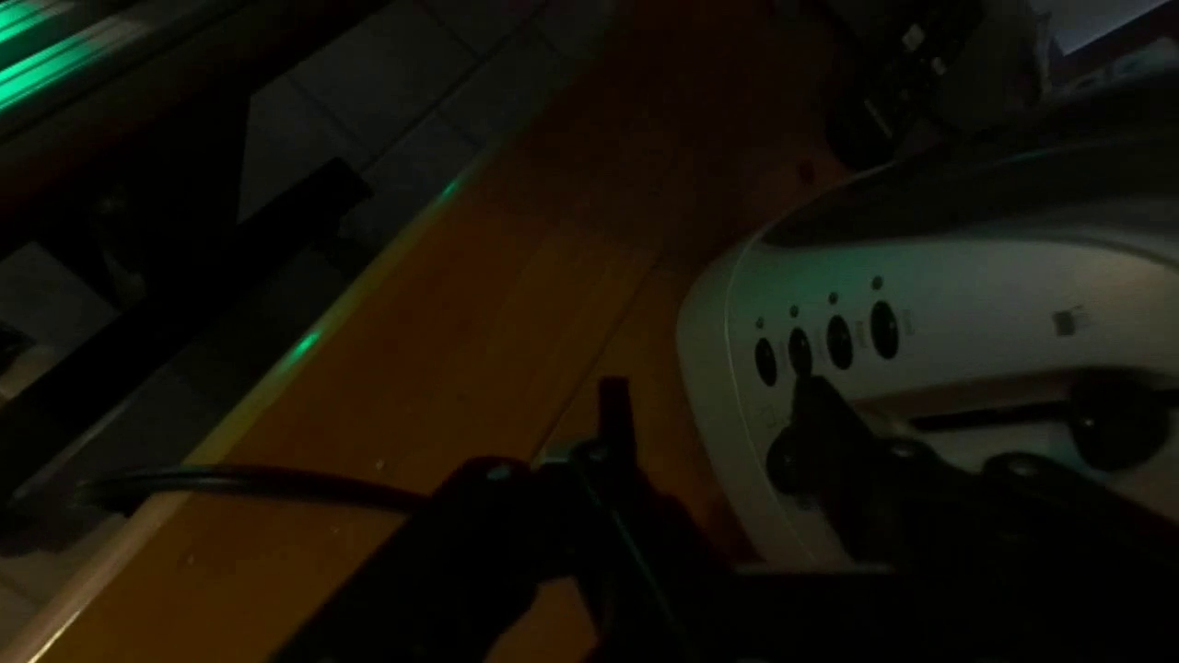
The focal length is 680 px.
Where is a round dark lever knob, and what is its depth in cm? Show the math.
Location: (1119, 417)
Edges: (1118, 377), (1118, 470)
Span in the image = 470 - 377 = 93 px
Actual span ≈ 2.2 cm
Depth = focal length · actual span / span in the image = 680 · 2.2 / 93 = 16.1 cm
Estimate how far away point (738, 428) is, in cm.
25.0
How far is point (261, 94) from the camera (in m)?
0.986
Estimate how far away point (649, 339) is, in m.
0.285
